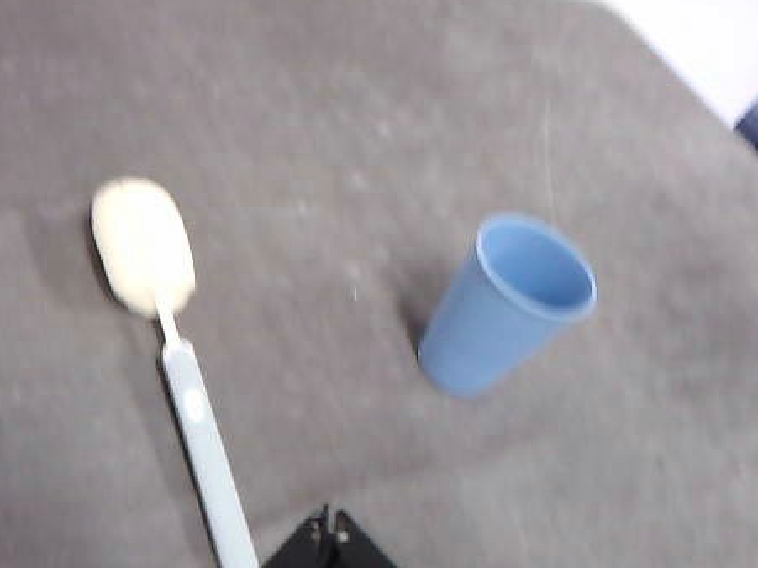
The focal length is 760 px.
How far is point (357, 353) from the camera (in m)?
0.52
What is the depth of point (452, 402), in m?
0.52
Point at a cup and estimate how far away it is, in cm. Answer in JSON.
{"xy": [478, 321], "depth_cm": 46.1}
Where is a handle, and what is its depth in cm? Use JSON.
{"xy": [209, 464], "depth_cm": 41.7}
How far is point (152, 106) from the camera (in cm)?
58.5
